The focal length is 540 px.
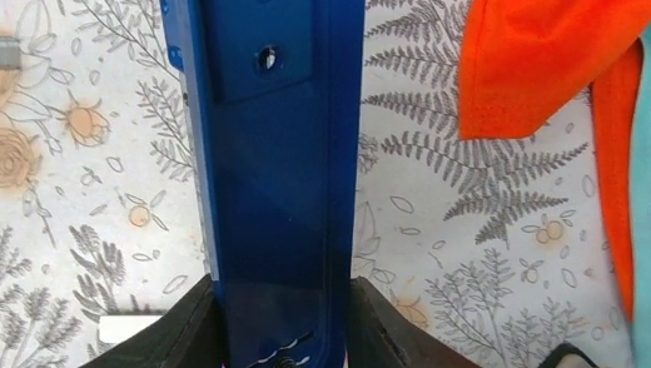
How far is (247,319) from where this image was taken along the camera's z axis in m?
0.121

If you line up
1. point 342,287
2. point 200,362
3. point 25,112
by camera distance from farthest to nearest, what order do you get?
point 25,112 > point 342,287 > point 200,362

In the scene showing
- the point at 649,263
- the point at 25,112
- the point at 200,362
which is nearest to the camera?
the point at 200,362

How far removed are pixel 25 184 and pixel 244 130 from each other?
178 mm

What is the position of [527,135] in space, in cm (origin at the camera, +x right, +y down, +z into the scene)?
(9.1, -2.1, 25.3)

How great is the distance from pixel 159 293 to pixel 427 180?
0.135 m

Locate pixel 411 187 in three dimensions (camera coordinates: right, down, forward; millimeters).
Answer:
(39, 2, 257)

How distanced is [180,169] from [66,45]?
0.074 m

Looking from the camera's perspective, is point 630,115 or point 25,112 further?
point 630,115

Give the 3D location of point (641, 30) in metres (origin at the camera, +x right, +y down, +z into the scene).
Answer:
(0.135, -0.065, 0.246)

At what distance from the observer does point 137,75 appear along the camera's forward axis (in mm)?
241

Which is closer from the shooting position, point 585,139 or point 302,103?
point 302,103

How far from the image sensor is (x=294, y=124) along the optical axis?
10.6 centimetres

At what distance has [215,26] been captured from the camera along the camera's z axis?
0.090 m

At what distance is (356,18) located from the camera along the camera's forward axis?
4.07 inches

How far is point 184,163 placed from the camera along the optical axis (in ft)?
0.797

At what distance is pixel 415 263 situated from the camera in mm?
257

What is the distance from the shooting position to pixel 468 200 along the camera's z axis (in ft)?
0.856

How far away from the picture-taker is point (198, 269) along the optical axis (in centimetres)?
24.3

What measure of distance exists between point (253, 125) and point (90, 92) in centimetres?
16.7

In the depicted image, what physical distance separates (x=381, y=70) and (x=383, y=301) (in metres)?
0.156

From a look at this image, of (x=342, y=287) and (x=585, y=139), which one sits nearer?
(x=342, y=287)

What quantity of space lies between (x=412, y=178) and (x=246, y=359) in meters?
0.151
